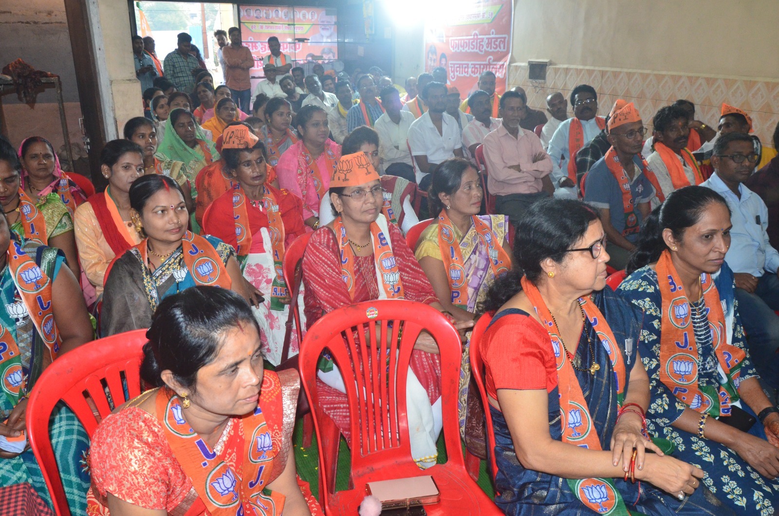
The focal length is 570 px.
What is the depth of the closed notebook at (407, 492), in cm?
181.0
